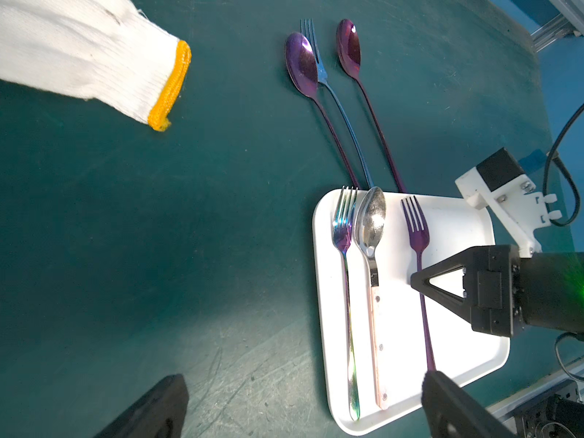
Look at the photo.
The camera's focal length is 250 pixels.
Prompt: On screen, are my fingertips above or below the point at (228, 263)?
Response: below

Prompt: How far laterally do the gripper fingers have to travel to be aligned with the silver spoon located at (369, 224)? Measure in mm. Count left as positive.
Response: -64

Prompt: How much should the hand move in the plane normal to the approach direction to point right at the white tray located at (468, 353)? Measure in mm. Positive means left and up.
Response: (-211, -191)

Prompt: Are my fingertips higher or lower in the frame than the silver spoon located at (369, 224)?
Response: lower

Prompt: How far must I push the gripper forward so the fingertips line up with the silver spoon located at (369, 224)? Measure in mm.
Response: 161

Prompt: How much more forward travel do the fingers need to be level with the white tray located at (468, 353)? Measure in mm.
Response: 153

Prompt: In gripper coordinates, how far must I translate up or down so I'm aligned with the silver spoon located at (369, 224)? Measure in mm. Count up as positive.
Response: -21

